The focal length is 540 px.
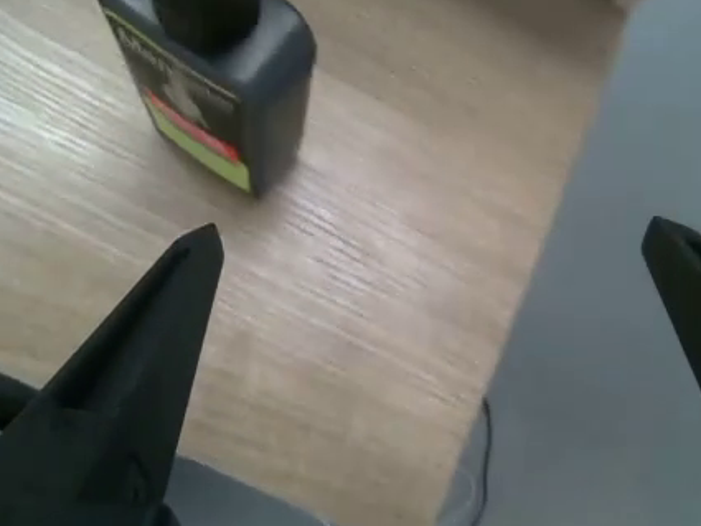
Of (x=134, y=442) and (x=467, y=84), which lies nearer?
(x=134, y=442)

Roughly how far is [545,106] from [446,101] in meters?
0.058

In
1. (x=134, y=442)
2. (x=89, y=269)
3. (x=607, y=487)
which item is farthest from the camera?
(x=607, y=487)

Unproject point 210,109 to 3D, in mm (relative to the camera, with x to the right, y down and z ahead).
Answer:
(-45, -50, 178)

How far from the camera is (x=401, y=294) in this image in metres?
0.256

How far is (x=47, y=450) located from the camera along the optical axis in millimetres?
68

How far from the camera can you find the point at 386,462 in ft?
0.787

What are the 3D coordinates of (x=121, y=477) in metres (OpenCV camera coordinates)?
(-0.030, 0.029, 0.073)

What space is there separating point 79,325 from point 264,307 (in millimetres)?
76

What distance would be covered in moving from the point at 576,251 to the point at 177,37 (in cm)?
110.5

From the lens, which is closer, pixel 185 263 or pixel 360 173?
pixel 185 263

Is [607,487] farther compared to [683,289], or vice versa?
[607,487]

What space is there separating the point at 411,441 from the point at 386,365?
0.119 ft

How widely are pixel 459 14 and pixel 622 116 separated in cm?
109.0

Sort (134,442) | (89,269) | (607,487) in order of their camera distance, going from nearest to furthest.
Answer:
(134,442) < (89,269) < (607,487)

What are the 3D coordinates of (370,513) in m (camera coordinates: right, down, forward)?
(0.009, 0.111, 0.237)

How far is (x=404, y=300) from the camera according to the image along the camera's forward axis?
0.838ft

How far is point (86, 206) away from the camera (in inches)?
9.52

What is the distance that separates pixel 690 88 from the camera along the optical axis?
126.1cm

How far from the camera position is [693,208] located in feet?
3.901

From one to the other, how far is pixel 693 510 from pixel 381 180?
115.1 centimetres

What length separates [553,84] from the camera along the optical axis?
0.971ft

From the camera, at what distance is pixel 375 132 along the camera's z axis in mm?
272
